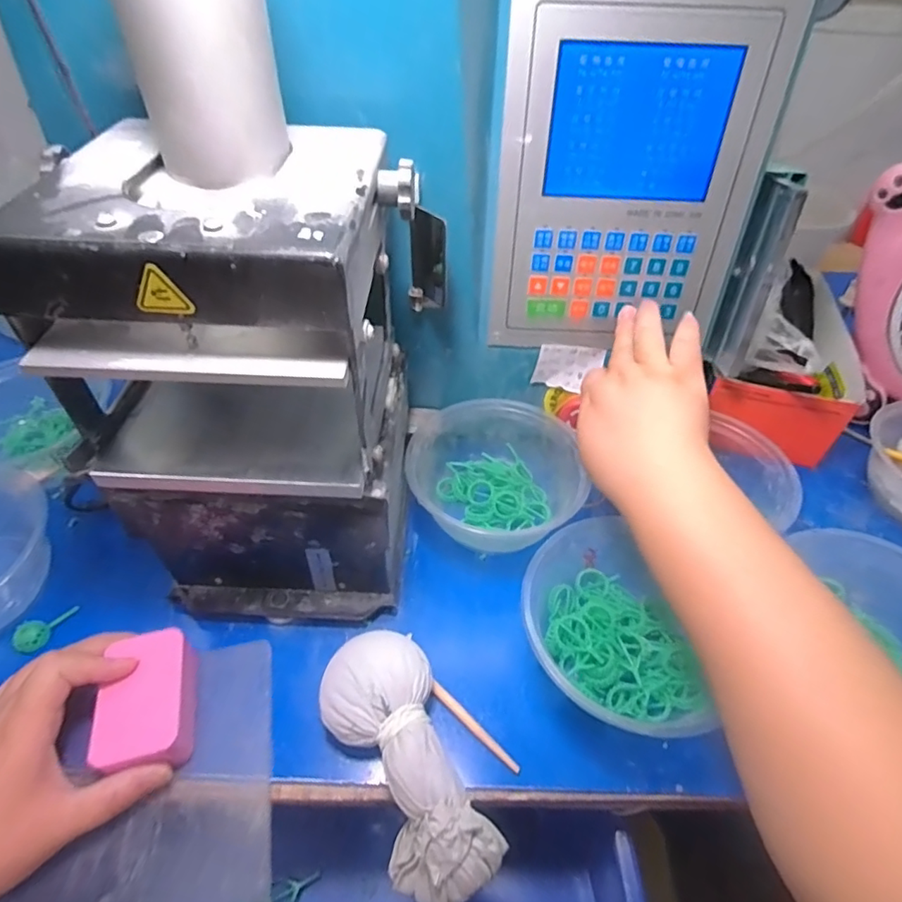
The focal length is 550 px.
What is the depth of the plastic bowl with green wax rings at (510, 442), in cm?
44.1
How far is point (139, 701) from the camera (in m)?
0.304
